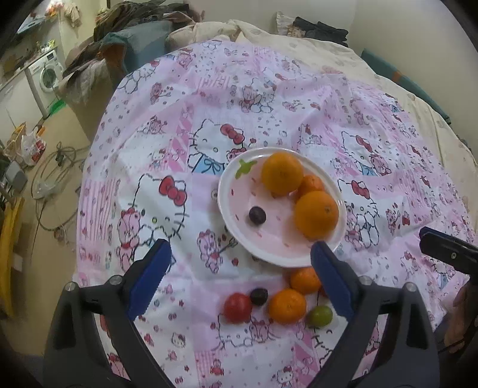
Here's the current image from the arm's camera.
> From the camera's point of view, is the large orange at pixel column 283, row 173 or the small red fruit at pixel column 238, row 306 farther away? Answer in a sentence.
Between the small red fruit at pixel column 238, row 306 and the large orange at pixel column 283, row 173, the one lying at greater depth is the large orange.
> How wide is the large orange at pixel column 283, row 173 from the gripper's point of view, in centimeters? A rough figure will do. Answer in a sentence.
The real width of the large orange at pixel column 283, row 173 is roughly 6 cm.
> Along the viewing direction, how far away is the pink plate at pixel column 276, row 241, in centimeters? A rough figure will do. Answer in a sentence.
The pink plate at pixel column 276, row 241 has a depth from the camera of 24 cm.
